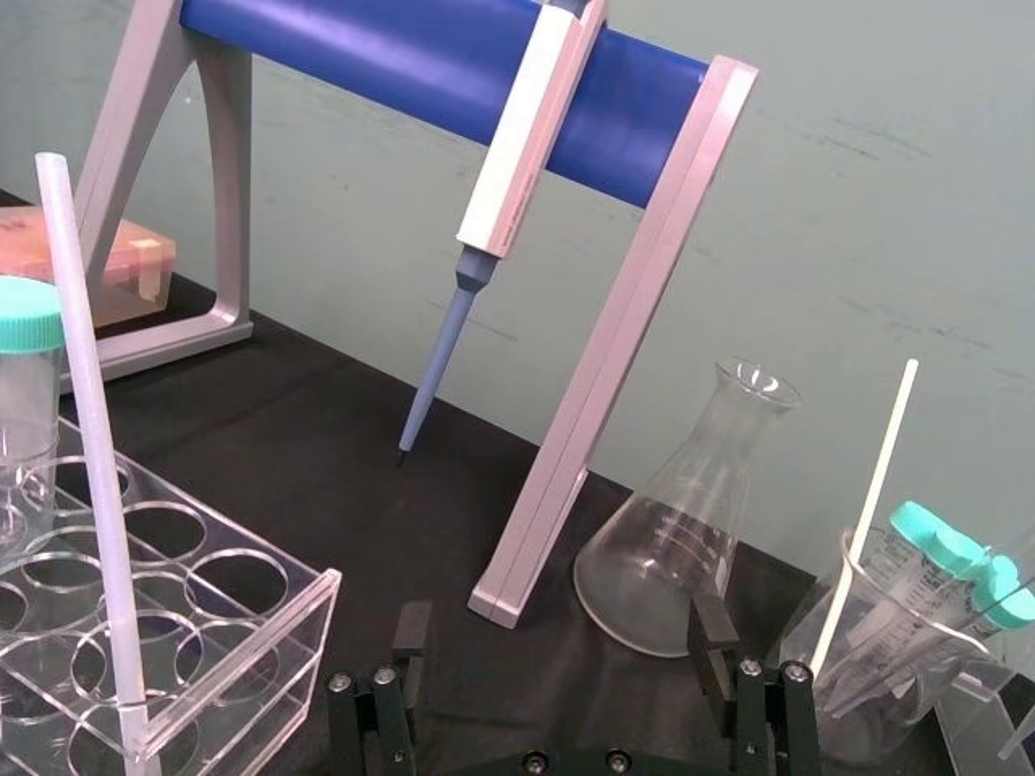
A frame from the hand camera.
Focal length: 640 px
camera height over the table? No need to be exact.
It's 0.24 m up.
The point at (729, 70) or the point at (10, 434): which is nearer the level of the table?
It's the point at (10, 434).
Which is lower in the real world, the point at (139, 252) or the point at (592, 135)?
It's the point at (139, 252).
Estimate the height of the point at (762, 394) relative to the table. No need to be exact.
Its height is 0.15 m.
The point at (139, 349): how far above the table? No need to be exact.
Its height is 0.02 m.
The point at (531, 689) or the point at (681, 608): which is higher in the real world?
The point at (681, 608) is higher.
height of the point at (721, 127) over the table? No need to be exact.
Its height is 0.25 m.
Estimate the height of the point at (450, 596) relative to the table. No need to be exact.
It's 0.00 m up.
